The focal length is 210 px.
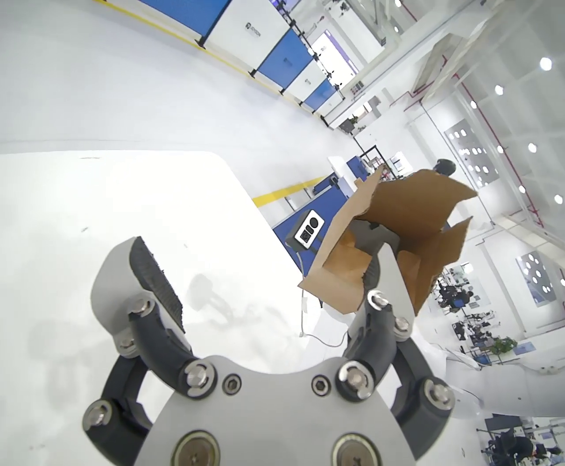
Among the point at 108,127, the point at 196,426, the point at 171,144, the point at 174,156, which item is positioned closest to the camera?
the point at 196,426

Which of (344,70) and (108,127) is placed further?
(344,70)

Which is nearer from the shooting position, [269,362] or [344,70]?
[269,362]

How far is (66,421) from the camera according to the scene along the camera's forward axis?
19.6cm

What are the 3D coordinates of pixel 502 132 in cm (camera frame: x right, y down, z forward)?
(564.9, -265.1, 474.3)

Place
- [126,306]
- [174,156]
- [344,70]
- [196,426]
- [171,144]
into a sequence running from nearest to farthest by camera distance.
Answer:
1. [196,426]
2. [126,306]
3. [174,156]
4. [171,144]
5. [344,70]

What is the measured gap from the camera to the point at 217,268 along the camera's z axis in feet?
1.463

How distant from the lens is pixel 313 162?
12.786ft

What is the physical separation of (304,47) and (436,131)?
4.243m

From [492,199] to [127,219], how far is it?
7.633 m

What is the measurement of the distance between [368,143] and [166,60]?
582.5 centimetres

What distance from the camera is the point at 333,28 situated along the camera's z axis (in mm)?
5001

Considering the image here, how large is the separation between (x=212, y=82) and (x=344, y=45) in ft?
15.491

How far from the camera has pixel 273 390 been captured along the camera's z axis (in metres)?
0.056

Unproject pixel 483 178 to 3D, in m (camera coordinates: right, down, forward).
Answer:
(5.436, -1.591, 5.164)

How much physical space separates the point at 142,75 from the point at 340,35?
18.998 feet

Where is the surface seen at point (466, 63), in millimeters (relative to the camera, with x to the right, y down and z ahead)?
(4805, -4409, 4738)

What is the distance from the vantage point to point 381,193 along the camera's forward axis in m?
0.181

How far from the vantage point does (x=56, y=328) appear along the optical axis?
23.0 centimetres

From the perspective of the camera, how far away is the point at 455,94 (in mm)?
5211

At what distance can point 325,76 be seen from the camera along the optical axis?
4.717 meters

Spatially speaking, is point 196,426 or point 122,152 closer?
point 196,426

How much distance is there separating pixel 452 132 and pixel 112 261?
25.173ft
